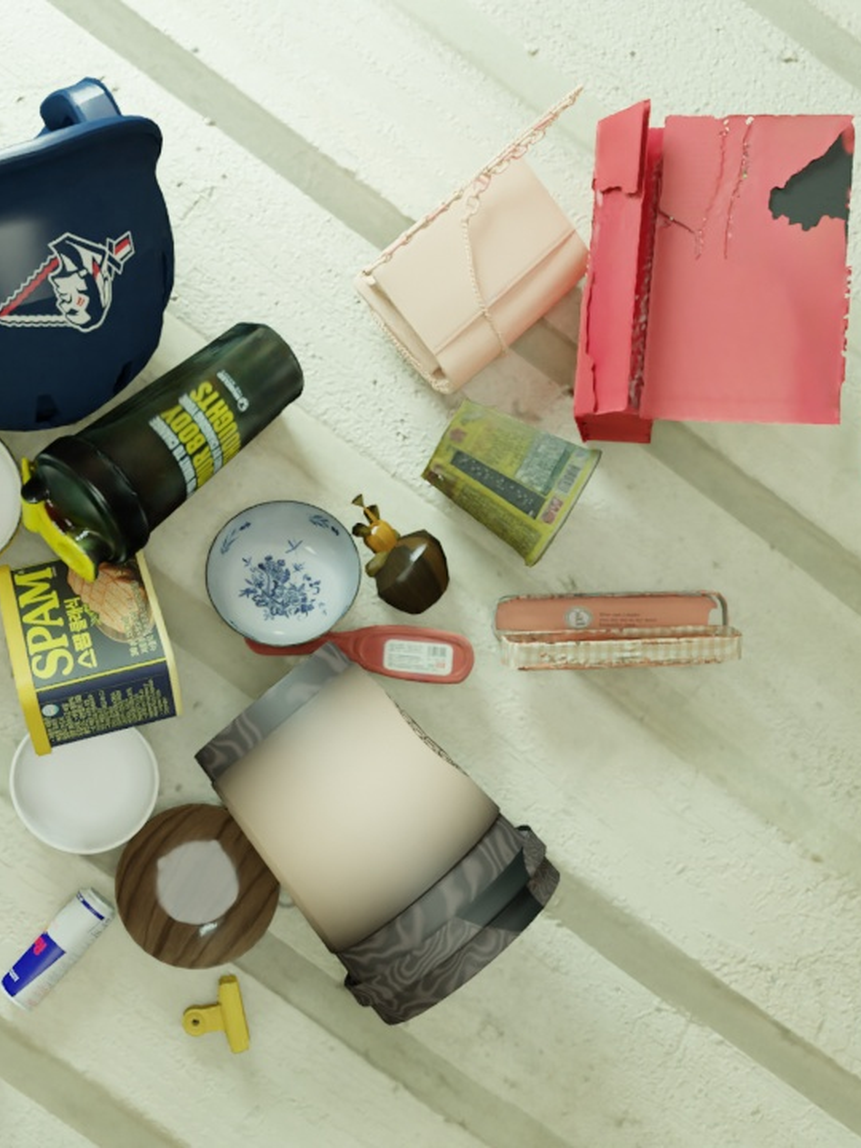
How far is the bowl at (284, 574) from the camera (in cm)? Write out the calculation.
Edges: (204, 573), (364, 573)
Physical size across the line of sight ≈ 11.6 cm
Size in pixels = 364 - 204 = 160 px
Focal length ≈ 1460 px
Depth = focal length · physical size / size in pixels = 1460 · 11.6 / 160 = 105.8 cm
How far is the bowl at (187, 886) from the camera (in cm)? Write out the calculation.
Edges: (114, 886), (279, 886)
Physical size across the line of sight ≈ 12.1 cm
Size in pixels = 279 - 114 = 165 px
Depth = focal length · physical size / size in pixels = 1460 · 12.1 / 165 = 107.1 cm
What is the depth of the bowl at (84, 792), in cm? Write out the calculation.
Edges: (9, 791), (159, 791)
Physical size across the line of sight ≈ 10.8 cm
Size in pixels = 159 - 9 = 150 px
Depth = focal length · physical size / size in pixels = 1460 · 10.8 / 150 = 105.1 cm
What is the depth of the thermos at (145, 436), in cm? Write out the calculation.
Edges: (47, 543), (270, 327)
Physical size across the line of sight ≈ 21.8 cm
Size in pixels = √((270 - 47)² + (543 - 327)²) = 310 px
Depth = focal length · physical size / size in pixels = 1460 · 21.8 / 310 = 102.7 cm
